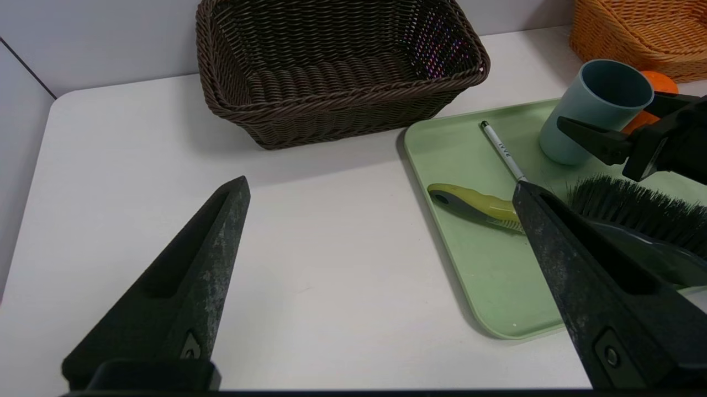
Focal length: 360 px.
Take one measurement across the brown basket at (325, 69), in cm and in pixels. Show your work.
Physical size ≈ 29.1 cm
Edges: (200, 74), (487, 74)
Size in pixels = 487 - 200 = 287 px
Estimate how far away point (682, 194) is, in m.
0.41
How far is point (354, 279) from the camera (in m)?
0.35
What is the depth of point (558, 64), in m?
0.54
